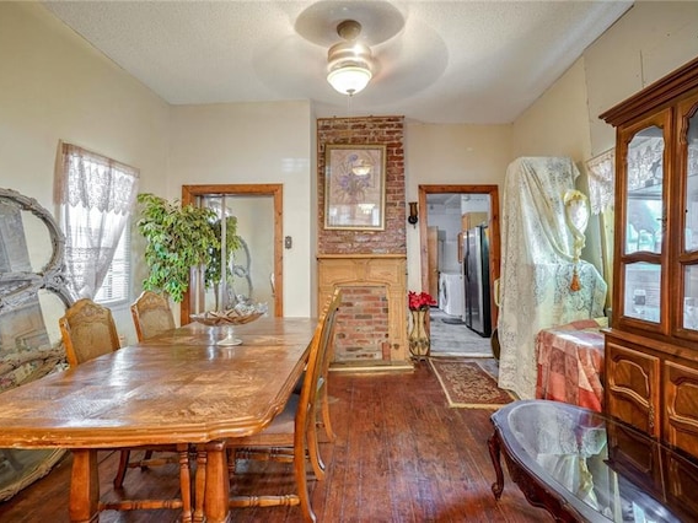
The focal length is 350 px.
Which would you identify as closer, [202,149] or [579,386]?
[579,386]

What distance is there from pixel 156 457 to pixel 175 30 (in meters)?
3.04

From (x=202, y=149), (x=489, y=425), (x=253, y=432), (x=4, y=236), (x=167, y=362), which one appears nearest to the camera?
(x=253, y=432)

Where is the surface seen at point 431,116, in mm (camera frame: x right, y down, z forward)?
(1003, -1768, 4242)

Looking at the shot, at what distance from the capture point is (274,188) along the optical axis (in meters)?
3.79

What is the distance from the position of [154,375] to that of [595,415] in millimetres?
2086

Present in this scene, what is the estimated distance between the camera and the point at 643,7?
236cm

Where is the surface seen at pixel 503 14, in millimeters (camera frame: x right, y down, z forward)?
(1073, -1726, 2440)

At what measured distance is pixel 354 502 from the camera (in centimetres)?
178

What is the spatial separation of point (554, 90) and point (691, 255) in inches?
107

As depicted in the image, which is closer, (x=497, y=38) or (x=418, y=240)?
(x=497, y=38)

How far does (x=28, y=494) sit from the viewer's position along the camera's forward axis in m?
1.85

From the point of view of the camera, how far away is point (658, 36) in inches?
88.9

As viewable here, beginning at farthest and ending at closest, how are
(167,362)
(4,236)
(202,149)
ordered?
(202,149) > (4,236) > (167,362)

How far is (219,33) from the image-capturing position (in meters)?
2.65

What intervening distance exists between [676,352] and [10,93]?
148 inches

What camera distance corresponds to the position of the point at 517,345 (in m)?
3.11

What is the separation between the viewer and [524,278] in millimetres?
2977

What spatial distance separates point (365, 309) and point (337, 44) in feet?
9.10

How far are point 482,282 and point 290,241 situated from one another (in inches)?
126

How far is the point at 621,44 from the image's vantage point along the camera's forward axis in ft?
8.45

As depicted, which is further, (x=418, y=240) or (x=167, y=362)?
(x=418, y=240)

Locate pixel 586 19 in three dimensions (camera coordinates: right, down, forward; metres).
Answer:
(1.72, -1.76, 2.55)
